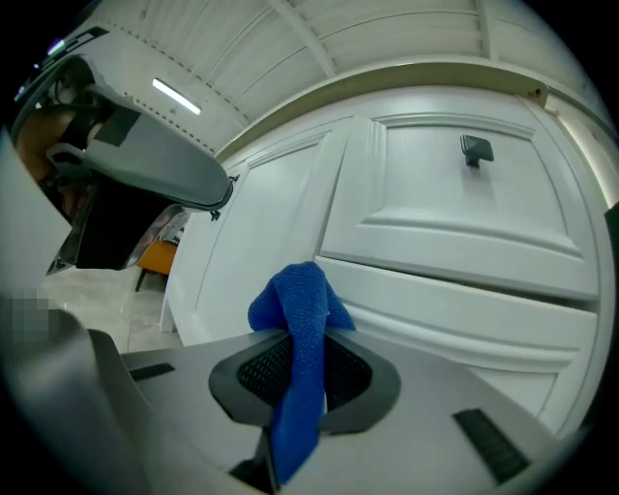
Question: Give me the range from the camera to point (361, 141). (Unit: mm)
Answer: 147mm

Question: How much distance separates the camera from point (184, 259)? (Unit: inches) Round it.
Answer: 16in

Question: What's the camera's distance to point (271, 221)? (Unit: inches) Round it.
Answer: 8in

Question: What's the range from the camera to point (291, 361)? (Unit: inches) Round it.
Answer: 3in

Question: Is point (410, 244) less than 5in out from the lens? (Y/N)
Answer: Y

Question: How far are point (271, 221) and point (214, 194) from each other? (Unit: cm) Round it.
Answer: 13cm

